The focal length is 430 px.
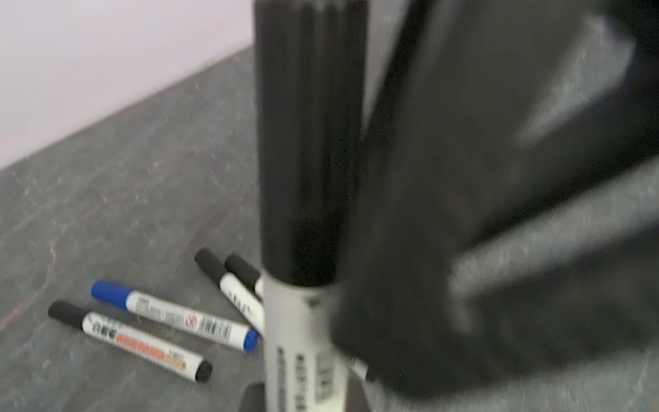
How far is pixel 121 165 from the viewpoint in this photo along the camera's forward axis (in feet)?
1.386

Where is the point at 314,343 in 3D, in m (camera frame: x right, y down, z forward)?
(-0.002, 0.018, 0.063)

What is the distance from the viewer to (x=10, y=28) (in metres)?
0.391

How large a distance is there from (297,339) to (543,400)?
273 millimetres

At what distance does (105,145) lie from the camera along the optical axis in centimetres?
44.2

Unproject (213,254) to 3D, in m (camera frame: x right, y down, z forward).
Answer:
(-0.098, 0.036, 0.354)

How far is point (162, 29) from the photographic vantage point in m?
0.488

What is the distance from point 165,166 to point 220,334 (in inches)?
7.52

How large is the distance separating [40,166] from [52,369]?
0.221 m

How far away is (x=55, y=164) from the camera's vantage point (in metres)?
0.429

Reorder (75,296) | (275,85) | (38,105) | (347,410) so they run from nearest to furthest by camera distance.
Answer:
1. (275,85)
2. (347,410)
3. (75,296)
4. (38,105)

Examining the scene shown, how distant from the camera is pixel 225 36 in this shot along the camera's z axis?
548mm

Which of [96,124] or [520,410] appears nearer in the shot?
[520,410]

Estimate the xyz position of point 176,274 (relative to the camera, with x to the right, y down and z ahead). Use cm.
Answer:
(-12.4, 5.1, 34.4)

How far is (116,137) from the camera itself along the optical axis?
45.0 centimetres

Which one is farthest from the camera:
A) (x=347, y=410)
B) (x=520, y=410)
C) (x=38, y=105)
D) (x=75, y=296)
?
(x=38, y=105)

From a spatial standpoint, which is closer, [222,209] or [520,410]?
[520,410]

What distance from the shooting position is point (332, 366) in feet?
0.220

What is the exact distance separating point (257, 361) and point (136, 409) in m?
0.083

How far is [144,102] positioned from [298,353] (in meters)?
0.494

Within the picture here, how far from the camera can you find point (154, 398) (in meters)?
0.288
